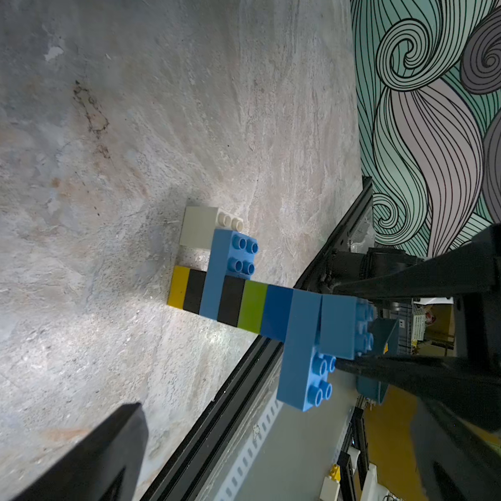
the white leg brick @ (x=201, y=226) ahead of fingertips along the gripper's pointing direction	0.16 m
the white leg brick @ (x=201, y=226) left-right relation to gripper	left
